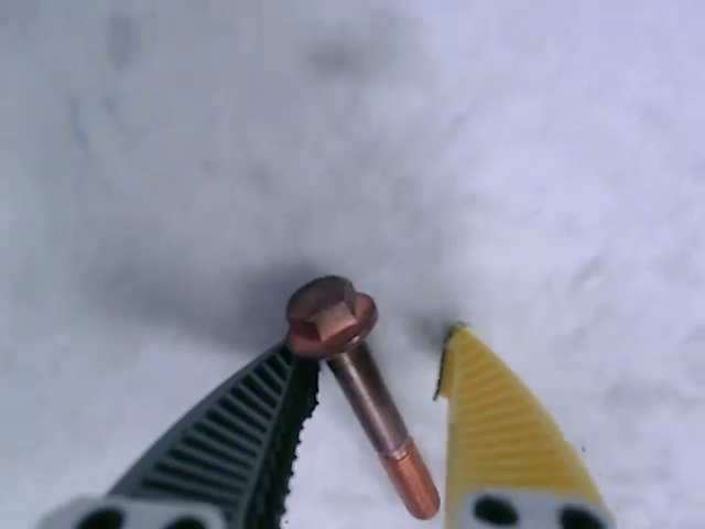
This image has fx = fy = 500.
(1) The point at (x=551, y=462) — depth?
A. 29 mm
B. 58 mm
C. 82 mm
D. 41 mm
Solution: C
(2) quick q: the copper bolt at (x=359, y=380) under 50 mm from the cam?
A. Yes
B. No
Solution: B
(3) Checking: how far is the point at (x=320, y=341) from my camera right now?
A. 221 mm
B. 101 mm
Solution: B
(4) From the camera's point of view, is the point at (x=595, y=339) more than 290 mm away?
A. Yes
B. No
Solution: B
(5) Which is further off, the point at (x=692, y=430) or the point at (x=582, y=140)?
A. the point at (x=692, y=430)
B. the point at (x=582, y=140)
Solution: A
